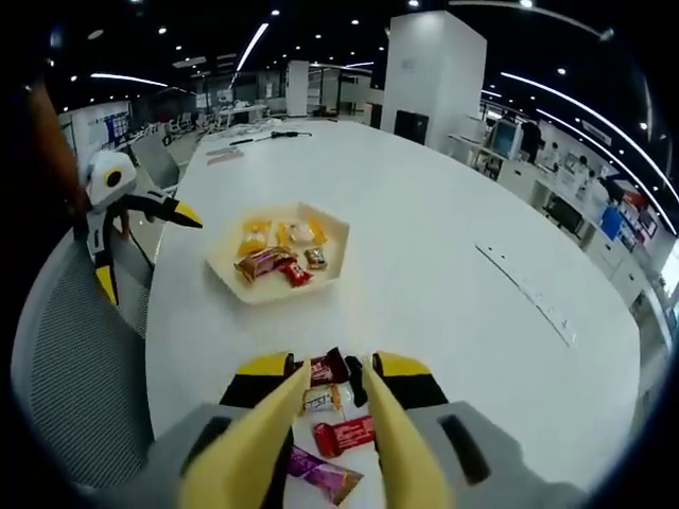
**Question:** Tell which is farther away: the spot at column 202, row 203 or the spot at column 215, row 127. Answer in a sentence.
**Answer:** My answer is the spot at column 215, row 127.

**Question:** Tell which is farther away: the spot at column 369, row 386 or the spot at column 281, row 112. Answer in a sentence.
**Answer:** My answer is the spot at column 281, row 112.

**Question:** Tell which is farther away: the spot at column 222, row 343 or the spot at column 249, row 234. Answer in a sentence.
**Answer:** My answer is the spot at column 249, row 234.

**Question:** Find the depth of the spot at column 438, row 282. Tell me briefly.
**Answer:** 312 mm or so.

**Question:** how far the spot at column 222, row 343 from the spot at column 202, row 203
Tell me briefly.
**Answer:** Best guess: 382 mm.

